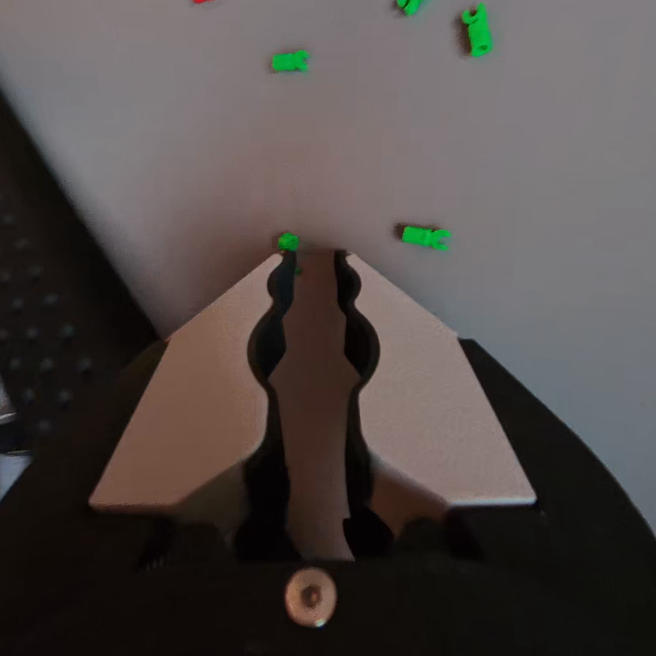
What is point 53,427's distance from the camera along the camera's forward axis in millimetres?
211

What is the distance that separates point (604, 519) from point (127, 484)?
0.229 ft

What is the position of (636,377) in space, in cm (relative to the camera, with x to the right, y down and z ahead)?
(8.0, 1.2, 11.7)

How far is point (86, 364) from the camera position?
199mm

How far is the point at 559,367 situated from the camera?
125 mm

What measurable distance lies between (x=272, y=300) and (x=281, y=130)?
0.311ft

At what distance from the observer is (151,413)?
7.9 cm

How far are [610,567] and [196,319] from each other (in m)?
0.09

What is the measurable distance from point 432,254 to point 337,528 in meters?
0.10

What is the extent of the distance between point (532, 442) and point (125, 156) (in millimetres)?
225

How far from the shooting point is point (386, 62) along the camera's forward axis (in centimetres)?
14.6

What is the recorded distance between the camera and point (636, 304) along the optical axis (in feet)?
0.38

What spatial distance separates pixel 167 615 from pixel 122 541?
15mm

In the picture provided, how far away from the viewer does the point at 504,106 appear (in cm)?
12.8

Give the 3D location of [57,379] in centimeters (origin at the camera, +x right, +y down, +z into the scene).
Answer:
(-13.1, 2.3, 21.0)

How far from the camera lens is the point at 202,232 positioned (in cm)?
19.1

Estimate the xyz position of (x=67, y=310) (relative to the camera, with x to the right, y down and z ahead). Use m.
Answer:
(-0.126, -0.010, 0.207)

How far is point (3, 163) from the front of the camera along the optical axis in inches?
9.56
